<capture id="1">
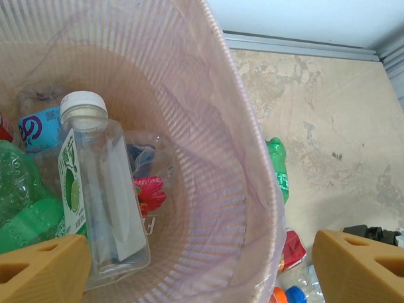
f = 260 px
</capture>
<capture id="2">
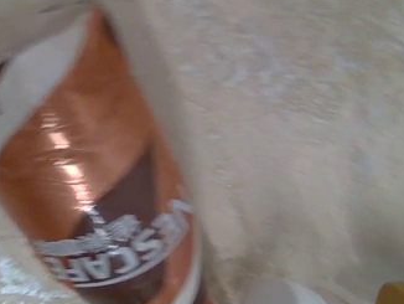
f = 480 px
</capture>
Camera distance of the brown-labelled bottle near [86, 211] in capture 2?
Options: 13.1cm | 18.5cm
13.1cm
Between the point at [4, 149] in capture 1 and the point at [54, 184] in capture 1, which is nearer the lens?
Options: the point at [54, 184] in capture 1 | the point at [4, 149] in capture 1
the point at [4, 149] in capture 1
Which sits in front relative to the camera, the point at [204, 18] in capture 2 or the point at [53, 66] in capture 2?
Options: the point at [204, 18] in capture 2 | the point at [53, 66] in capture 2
the point at [53, 66] in capture 2
